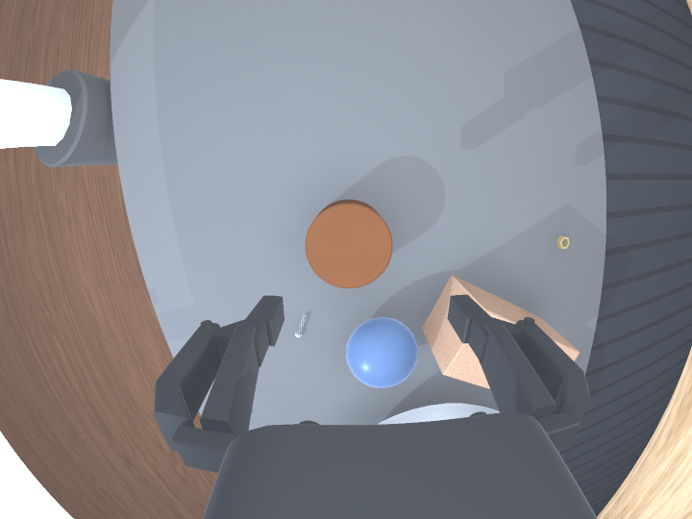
<question>Could you figure out which of the cylinder near (349, 244) and the nut near (565, 242) is farther away? Answer in a sentence.</question>
<answer>Of the cylinder near (349, 244) and the nut near (565, 242), the one sitting further away is the nut.</answer>
<question>What is the depth value of the bolt near (302, 323) (inches)? Answer in a sentence.</question>
<answer>Seen from the camera, the bolt near (302, 323) lies at a depth of 9.1 inches.</answer>
<question>i need the depth for the ball near (382, 352)
Give it in inches. Answer in a sentence.</question>
<answer>The distance from the camera to the ball near (382, 352) is 7.4 inches.</answer>
<question>Could you check if pixel (17, 183) is closer to the camera than 22 inches? Reply YES or NO.</question>
<answer>NO</answer>
<question>Of the two, pixel (292, 12) and pixel (43, 375), which one is farther back? Answer in a sentence.</question>
<answer>Comparing pixel (43, 375) and pixel (292, 12), the more distant object is pixel (43, 375).</answer>
<question>What's the z-distance of pixel (662, 174) from the camera (inches)? Tell me briefly.</question>
<answer>From the lens, pixel (662, 174) is about 7.7 inches away.</answer>
<question>Let me know the depth of pixel (622, 300). Give it in inches. Tell me briefly.</question>
<answer>Along the camera's viewing axis, pixel (622, 300) is 9.2 inches out.</answer>
<question>How far does the camera sit from pixel (351, 412) (inches)? Tell me briefly.</question>
<answer>The photo places pixel (351, 412) at a depth of 10.2 inches.</answer>
